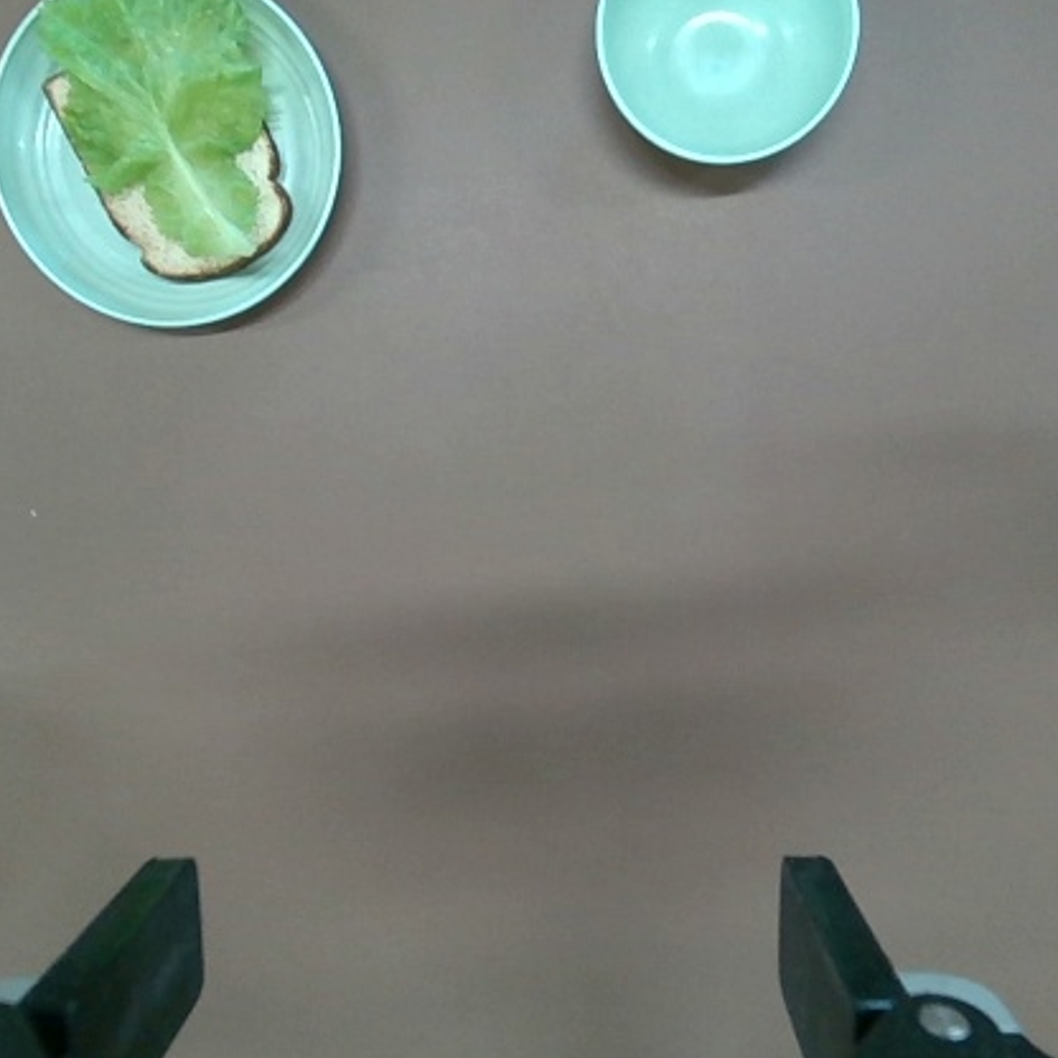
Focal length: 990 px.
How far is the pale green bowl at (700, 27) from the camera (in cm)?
51.4
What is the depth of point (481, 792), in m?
0.619
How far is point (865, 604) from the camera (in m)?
0.597
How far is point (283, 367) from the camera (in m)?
0.587
